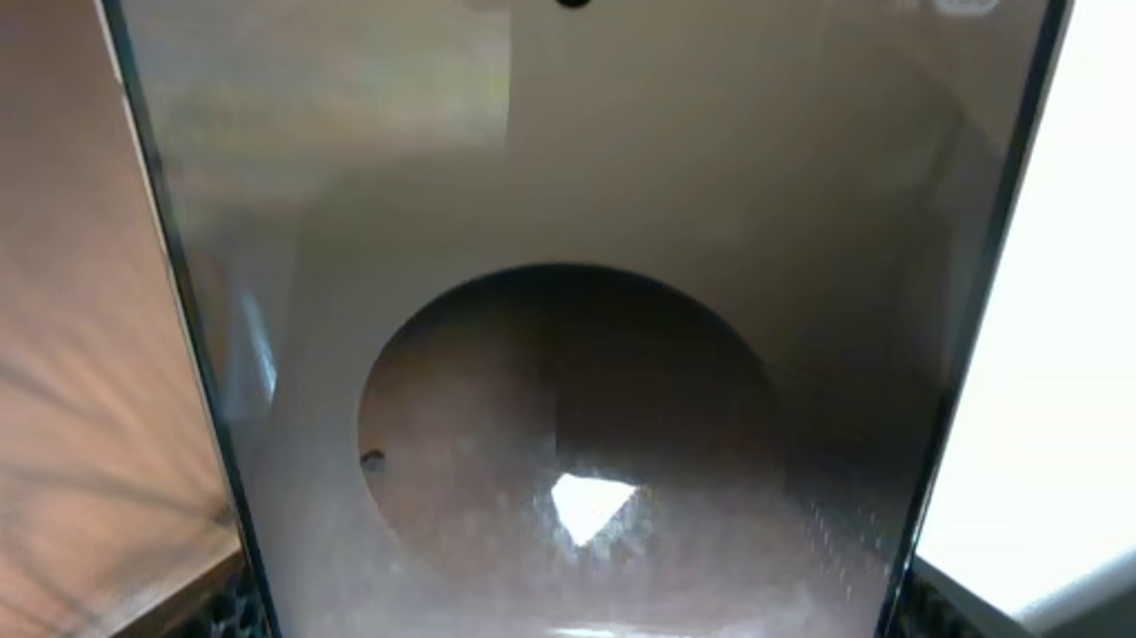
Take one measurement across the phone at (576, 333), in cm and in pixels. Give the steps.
Physical span ≈ 8.2 cm
Edge pixels: (190, 333), (974, 333)
Span in pixels = 974 − 190 = 784 px
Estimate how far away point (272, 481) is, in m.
0.08
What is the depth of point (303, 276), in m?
0.07
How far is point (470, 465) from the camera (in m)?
0.08
